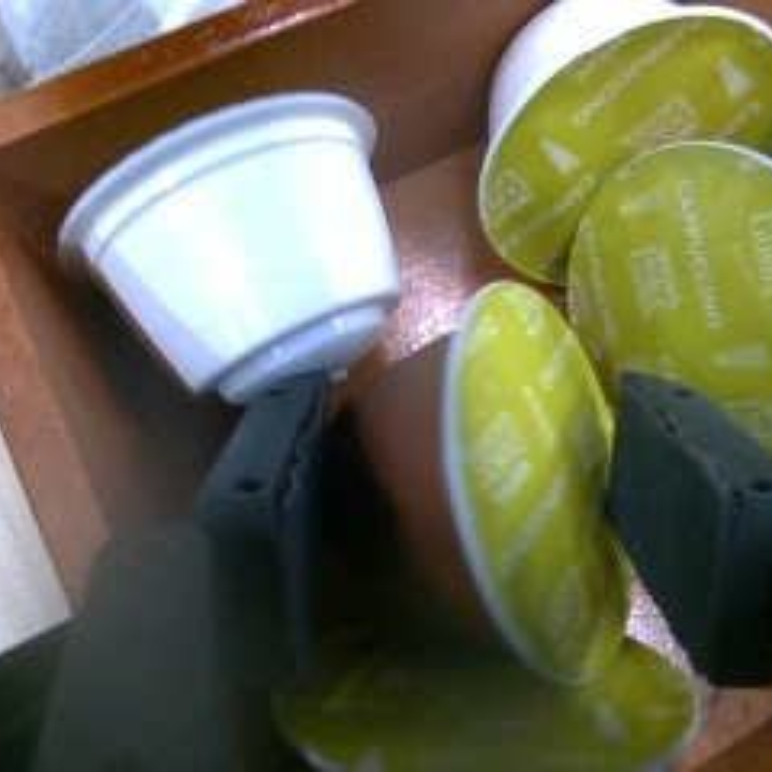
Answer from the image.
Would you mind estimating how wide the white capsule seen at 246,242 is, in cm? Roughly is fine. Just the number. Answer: 4
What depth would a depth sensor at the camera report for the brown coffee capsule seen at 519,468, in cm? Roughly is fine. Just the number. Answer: 8
